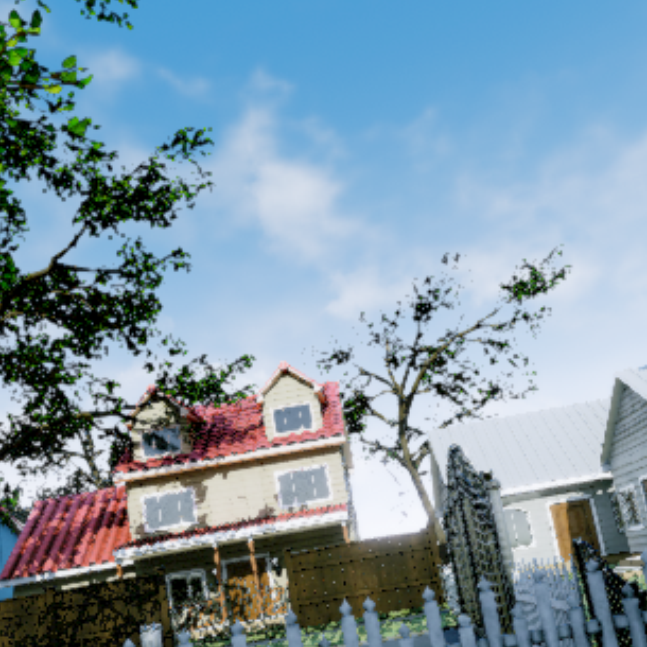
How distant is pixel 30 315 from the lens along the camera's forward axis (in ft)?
83.9

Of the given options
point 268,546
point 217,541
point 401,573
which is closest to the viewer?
point 401,573

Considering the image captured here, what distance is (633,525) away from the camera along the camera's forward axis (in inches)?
805

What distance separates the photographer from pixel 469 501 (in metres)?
10.8

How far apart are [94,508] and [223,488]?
687 cm

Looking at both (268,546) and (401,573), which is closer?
(401,573)

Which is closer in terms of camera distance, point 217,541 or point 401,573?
point 401,573

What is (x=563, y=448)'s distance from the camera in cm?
2504

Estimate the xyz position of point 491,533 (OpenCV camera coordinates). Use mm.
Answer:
(2431, 3053, 9272)

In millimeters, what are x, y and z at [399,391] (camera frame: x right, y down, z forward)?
(4822, 4488, 41783)

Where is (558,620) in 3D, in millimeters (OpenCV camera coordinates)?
(2316, 2912, 6101)

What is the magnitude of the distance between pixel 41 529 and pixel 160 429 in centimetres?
685

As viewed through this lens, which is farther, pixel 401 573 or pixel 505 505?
pixel 505 505

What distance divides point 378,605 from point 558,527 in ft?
27.2

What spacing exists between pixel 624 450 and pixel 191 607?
1490cm

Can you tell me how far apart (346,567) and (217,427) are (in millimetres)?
9461

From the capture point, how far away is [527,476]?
2395cm

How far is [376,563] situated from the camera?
1932 centimetres

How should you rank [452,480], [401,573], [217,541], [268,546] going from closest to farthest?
[452,480] < [401,573] < [217,541] < [268,546]

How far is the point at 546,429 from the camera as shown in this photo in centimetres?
2651

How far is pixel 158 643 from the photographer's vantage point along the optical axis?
1854 centimetres

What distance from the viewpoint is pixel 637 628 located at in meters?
4.05

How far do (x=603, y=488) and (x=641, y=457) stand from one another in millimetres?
4975
